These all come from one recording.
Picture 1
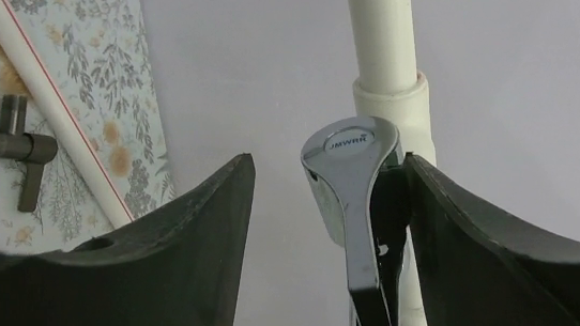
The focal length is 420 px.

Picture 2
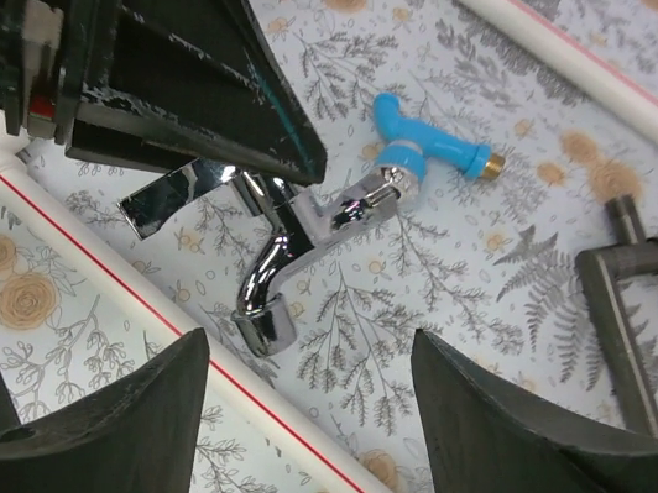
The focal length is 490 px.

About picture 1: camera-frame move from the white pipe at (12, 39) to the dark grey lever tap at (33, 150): 0.034 metres right, 0.112 metres down and 0.017 metres back
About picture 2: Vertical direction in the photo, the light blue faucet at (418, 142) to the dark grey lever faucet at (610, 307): down.
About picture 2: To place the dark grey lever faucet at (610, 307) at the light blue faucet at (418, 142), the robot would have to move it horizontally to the left in the image.
